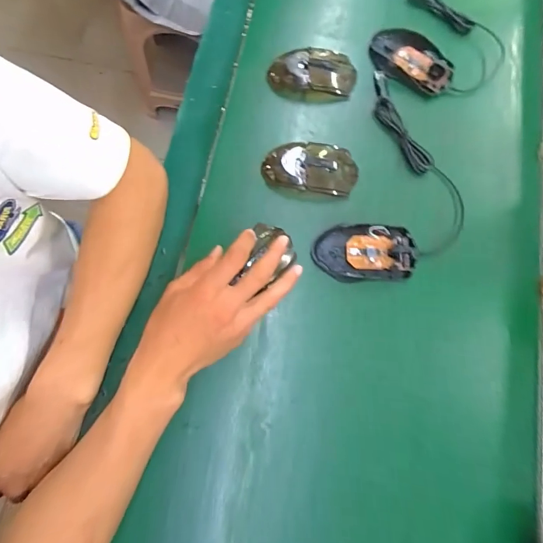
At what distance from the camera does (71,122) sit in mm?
274

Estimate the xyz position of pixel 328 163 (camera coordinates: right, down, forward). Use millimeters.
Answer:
(63, -126, 415)

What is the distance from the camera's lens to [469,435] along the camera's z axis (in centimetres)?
53.2

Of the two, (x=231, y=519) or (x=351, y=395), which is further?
(x=351, y=395)

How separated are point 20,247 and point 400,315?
527 mm

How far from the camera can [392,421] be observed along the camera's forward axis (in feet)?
1.949

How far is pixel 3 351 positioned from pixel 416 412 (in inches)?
20.52

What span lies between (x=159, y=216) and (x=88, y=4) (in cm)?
167.1

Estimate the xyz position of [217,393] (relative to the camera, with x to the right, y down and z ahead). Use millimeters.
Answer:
(-57, 119, 406)

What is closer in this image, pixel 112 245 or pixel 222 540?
pixel 112 245

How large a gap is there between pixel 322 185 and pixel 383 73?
0.183 meters

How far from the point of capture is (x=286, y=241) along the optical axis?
0.401 m

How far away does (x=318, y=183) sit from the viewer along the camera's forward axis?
1.374 feet

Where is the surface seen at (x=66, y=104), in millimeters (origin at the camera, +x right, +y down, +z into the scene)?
(-163, -134, 275)

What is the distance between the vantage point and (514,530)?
449 millimetres

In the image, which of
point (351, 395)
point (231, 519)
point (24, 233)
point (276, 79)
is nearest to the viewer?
point (24, 233)

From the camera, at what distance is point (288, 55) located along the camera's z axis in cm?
43.4

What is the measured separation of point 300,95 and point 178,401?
370 millimetres

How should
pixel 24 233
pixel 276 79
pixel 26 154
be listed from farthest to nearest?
pixel 276 79 → pixel 24 233 → pixel 26 154

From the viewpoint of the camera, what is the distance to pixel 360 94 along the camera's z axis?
0.455 meters

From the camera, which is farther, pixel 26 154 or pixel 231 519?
pixel 231 519

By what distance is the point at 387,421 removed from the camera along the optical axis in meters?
0.597

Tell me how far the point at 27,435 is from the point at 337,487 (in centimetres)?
41.5
